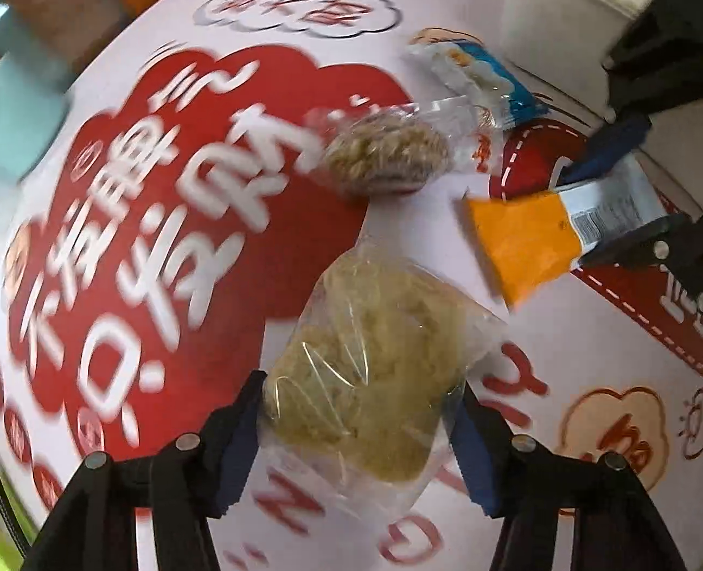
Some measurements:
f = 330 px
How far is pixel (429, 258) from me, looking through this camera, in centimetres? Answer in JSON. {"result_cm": 14.8}
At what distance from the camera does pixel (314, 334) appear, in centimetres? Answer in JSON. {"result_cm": 10.6}
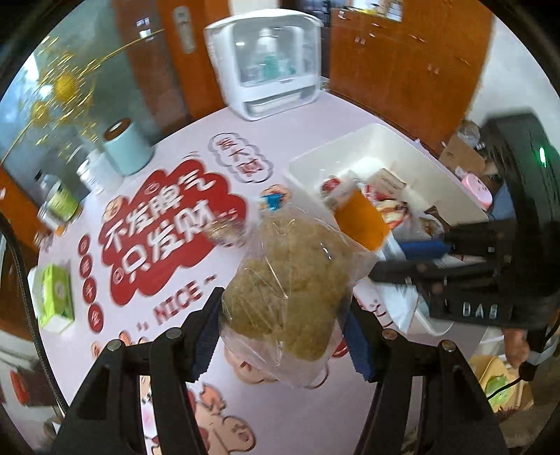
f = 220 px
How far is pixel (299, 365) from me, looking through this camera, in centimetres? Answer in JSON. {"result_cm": 9.2}
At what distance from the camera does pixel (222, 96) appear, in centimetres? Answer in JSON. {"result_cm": 55.5}
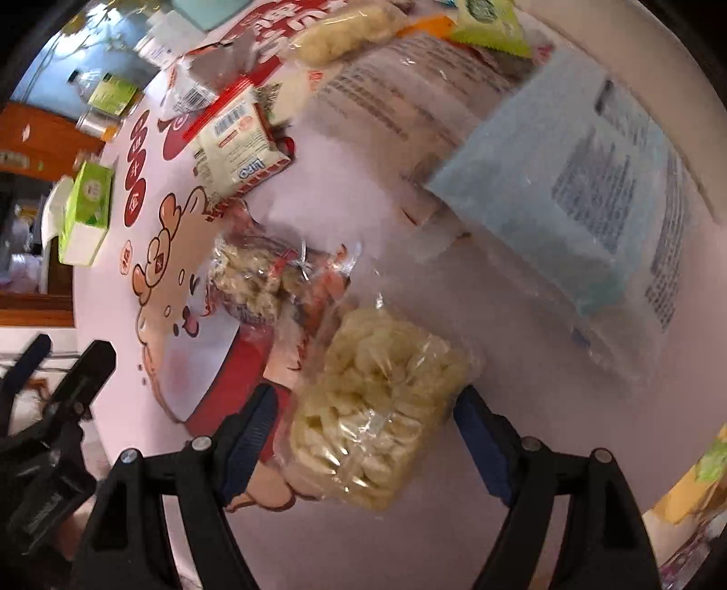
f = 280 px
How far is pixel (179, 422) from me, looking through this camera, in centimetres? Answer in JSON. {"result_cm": 19.4}
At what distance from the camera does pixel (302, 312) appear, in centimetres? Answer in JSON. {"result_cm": 15.9}
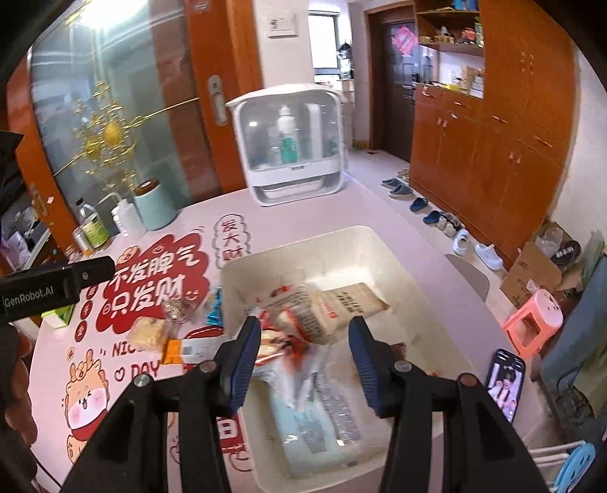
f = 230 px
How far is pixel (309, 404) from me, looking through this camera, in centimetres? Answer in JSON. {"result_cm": 22.2}
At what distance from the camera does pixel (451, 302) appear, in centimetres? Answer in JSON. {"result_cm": 34.3}
